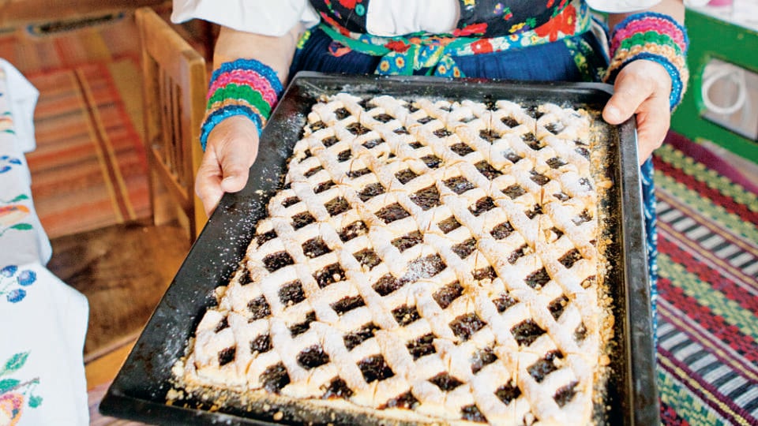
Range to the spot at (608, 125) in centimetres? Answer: Approximately 86.9 cm.
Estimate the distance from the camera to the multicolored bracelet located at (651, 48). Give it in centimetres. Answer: Approximately 89.3 cm.
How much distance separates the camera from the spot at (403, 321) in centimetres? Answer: Approximately 72.5 cm.
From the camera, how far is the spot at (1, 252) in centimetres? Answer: Approximately 77.7 cm.
